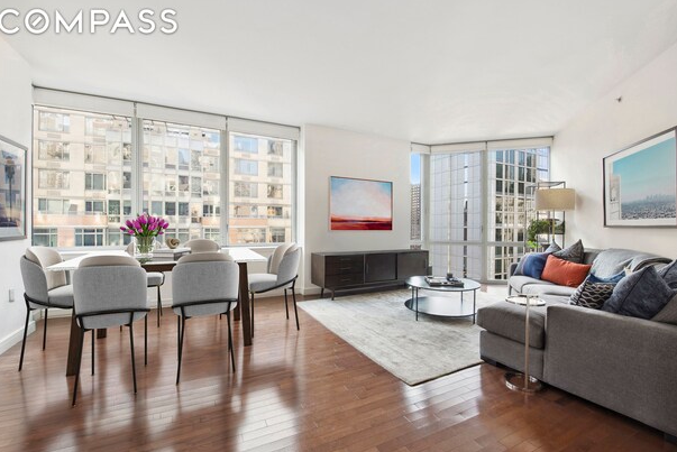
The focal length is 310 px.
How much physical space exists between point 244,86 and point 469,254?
490 centimetres

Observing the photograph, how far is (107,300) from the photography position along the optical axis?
2053 mm

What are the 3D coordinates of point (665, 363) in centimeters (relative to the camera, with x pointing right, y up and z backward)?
(170, -72, -164)

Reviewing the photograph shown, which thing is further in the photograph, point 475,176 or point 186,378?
point 475,176

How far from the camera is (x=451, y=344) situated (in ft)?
9.63

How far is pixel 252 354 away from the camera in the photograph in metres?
2.71

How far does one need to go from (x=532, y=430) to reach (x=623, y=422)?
58cm

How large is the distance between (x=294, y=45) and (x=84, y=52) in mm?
1952

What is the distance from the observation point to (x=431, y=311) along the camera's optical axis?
371 centimetres

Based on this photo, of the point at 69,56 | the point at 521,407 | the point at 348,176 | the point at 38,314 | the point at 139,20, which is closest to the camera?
the point at 521,407

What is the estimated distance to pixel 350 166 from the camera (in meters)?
5.36

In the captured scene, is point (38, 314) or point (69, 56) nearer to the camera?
point (69, 56)

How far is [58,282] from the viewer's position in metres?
2.75

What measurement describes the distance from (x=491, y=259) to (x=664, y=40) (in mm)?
3850

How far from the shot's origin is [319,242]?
5.09 meters

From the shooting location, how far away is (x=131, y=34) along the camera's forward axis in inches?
102

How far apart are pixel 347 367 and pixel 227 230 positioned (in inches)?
118

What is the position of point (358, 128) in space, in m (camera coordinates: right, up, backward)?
(0.33, 1.62, -5.19)

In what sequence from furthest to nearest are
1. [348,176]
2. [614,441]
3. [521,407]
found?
[348,176], [521,407], [614,441]

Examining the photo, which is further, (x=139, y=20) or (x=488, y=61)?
(x=488, y=61)

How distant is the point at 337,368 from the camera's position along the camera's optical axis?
8.18ft

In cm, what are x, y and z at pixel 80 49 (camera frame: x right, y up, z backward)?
(-235, 160, -282)

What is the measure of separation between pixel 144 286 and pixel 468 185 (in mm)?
5632
